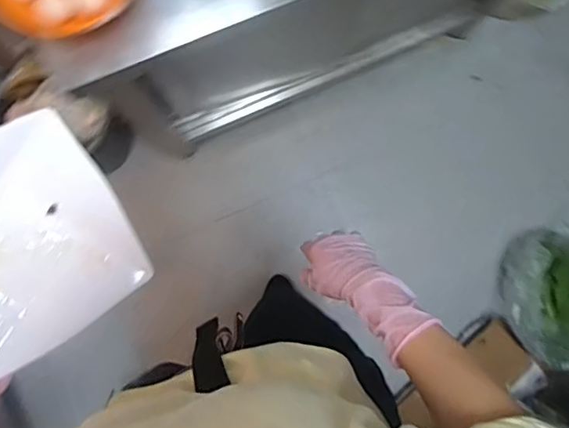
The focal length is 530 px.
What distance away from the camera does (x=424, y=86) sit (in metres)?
1.47

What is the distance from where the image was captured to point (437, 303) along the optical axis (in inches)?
55.99

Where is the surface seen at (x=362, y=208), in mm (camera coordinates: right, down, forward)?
(214, -21, 1472)

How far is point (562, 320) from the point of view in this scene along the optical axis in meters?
1.42

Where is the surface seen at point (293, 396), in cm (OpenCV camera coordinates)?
(0.6, 12.0, 38.1)

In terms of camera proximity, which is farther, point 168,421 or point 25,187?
point 25,187

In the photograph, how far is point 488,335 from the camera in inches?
54.67

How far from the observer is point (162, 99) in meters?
1.26

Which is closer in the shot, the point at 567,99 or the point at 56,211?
the point at 56,211

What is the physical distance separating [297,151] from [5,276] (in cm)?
104.7

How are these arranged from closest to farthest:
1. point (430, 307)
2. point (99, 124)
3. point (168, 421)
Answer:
point (168, 421)
point (99, 124)
point (430, 307)

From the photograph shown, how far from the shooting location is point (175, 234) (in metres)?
1.54

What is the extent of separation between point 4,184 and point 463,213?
116.8 centimetres

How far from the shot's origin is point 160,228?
153.4cm

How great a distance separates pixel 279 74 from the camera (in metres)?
1.28

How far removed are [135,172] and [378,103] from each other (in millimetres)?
717

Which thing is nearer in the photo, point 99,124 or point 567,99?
point 99,124

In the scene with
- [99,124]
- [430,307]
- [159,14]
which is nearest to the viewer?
[159,14]

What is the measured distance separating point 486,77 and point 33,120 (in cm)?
128.5

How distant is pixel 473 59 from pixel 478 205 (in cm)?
41.5

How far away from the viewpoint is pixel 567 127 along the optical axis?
1.47 meters

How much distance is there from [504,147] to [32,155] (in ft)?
4.10

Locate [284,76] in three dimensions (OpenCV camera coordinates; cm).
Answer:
(0.0, -34.2, 127.8)
